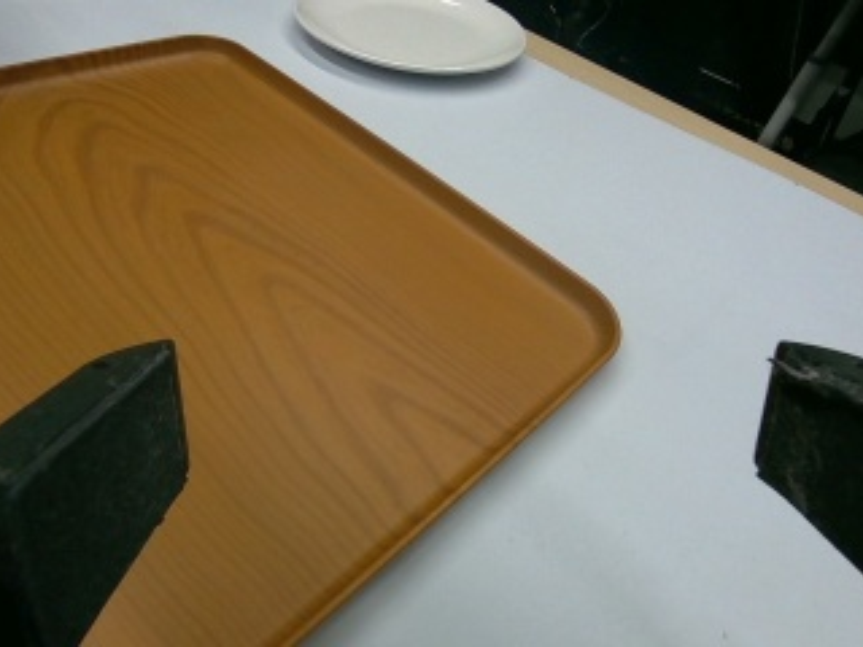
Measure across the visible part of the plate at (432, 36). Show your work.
Physical span ≈ 17.7 cm
Edge pixels: (319, 37), (524, 37)
Span in the image = 524 - 319 = 205 px
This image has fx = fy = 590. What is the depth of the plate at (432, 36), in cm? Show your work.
Depth = focal length × physical span / span in the image = 590 × 17.7 / 205 = 50.9 cm
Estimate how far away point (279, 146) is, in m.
0.359
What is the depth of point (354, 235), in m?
0.312
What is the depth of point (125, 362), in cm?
8.1
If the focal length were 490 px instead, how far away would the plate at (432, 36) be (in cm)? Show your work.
Depth = focal length × physical span / span in the image = 490 × 17.7 / 205 = 42.3 cm
